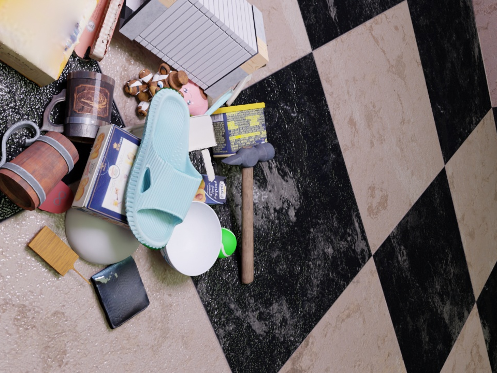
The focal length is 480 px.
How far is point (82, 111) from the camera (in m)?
0.764
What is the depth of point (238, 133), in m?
1.020
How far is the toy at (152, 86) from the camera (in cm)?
89.4
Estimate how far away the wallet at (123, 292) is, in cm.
87.3
